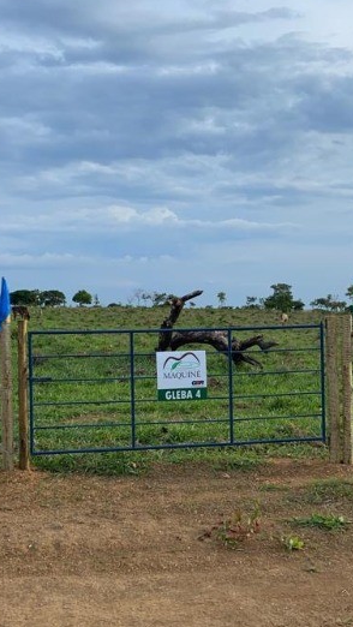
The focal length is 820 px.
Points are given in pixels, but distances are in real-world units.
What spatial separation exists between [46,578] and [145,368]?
514 inches

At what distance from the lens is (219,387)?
16.5 metres

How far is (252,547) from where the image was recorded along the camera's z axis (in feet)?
22.6

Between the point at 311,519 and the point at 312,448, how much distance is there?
2869 millimetres

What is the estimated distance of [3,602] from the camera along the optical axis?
18.8ft

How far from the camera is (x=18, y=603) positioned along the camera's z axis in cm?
573

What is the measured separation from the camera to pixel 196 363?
31.3 ft

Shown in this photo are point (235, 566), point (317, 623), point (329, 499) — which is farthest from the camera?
point (329, 499)

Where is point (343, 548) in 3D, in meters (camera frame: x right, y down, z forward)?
(1.42, 2.00, 6.93)

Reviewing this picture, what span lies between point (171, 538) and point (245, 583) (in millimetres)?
1088

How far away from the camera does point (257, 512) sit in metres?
7.44

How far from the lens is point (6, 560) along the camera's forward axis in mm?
6563

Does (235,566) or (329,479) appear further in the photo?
(329,479)

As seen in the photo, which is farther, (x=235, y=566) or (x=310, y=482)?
(x=310, y=482)

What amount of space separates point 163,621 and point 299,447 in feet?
16.9

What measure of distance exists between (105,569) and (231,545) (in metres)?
1.12

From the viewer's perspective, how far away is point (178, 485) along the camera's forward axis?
8.63 meters

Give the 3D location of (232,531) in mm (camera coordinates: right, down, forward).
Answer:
(483, 1889, 7057)

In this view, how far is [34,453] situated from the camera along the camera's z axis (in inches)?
358

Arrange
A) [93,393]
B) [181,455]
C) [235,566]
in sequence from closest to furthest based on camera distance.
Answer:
[235,566]
[181,455]
[93,393]

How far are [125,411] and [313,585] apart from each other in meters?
7.52

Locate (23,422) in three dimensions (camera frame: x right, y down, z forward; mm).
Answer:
(-1665, 1185, 8892)
